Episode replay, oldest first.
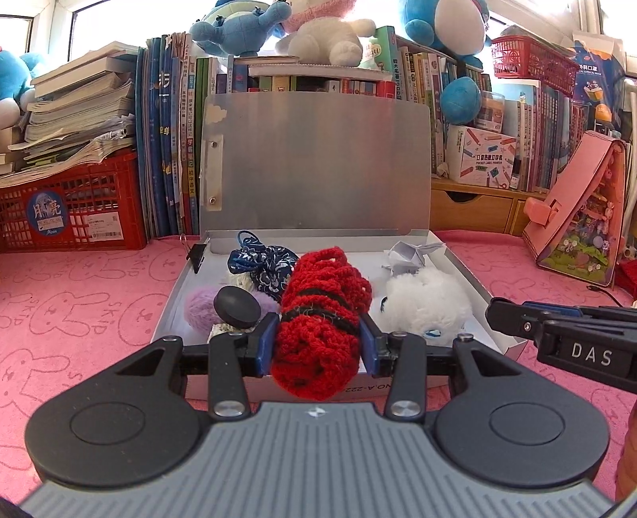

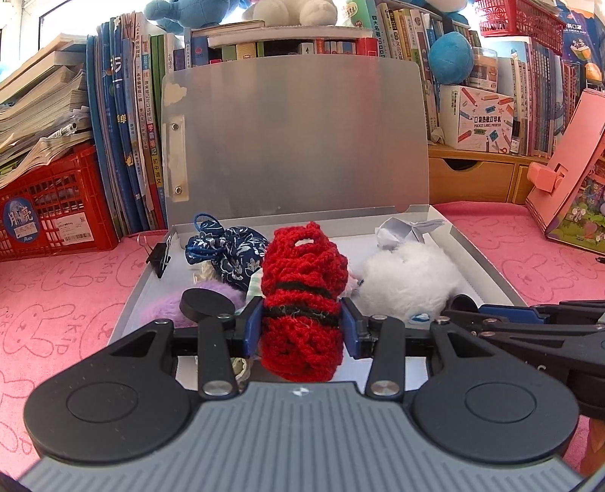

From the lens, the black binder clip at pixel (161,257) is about 235 millimetres away.
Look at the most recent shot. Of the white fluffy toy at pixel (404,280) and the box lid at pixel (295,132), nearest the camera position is the white fluffy toy.
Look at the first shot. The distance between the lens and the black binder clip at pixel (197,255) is 298 millimetres.
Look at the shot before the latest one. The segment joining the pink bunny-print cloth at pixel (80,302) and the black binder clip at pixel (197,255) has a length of 155 millimetres.
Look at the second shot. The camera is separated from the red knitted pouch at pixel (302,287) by 135 millimetres.
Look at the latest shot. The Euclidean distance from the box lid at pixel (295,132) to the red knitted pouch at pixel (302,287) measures 219 millimetres.
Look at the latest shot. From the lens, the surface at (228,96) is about 284 millimetres away.
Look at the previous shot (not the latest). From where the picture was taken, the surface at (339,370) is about 119 millimetres away.
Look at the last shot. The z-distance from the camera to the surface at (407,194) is 318 millimetres.
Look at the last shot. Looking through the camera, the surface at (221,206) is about 307 millimetres away.
